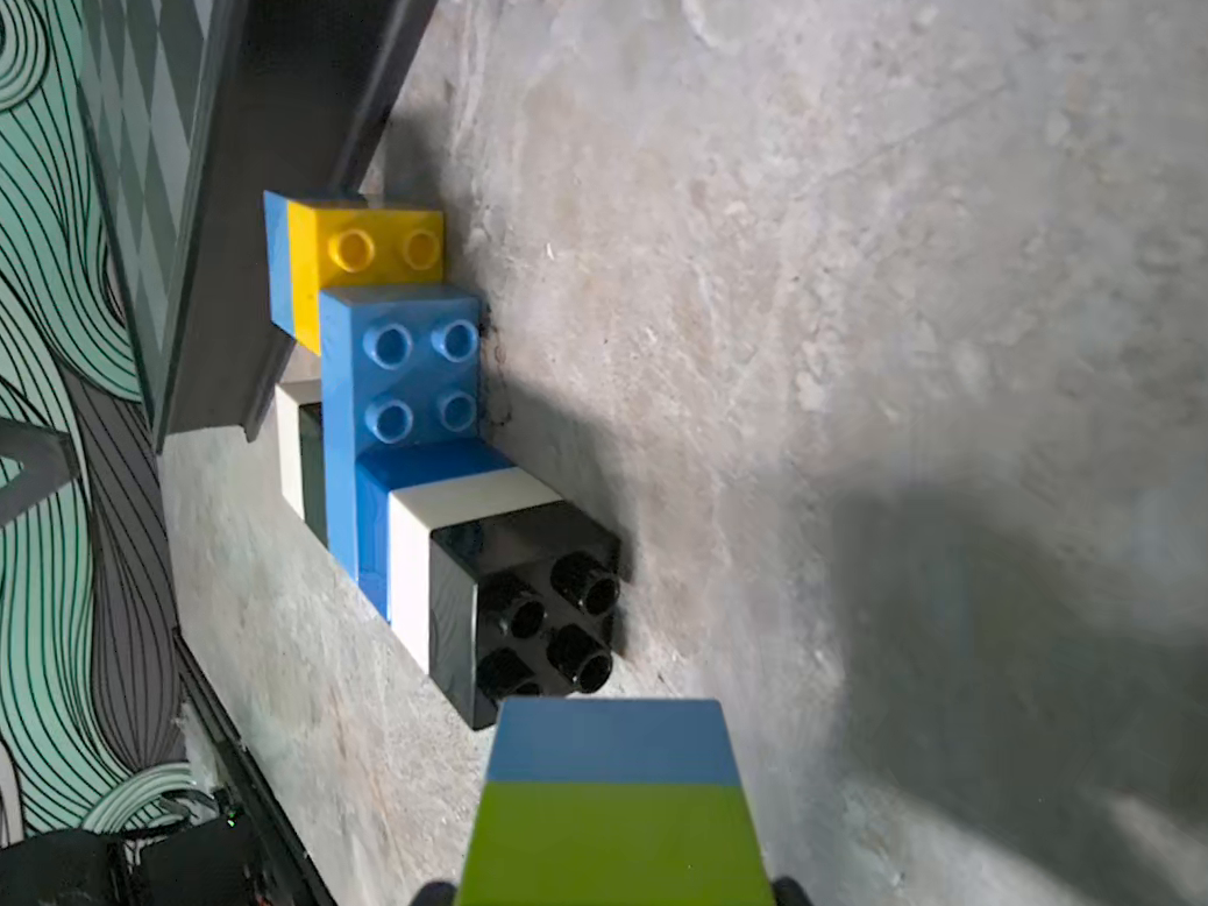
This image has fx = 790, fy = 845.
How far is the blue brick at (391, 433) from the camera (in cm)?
18.2
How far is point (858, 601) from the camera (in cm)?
11.1
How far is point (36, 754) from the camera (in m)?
0.665
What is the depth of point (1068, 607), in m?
0.089
